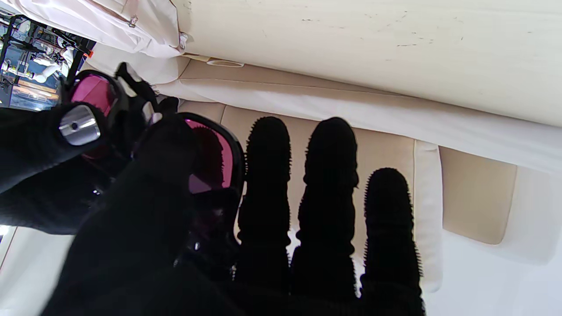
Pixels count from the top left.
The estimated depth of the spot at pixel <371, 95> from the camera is 41.1 cm.
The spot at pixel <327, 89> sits 44.5 cm from the camera.
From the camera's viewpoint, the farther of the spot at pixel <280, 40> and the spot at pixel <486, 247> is the spot at pixel <280, 40>.
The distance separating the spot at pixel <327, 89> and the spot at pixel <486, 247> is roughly 33.1 cm.
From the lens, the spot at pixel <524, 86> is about 26.7 cm away.
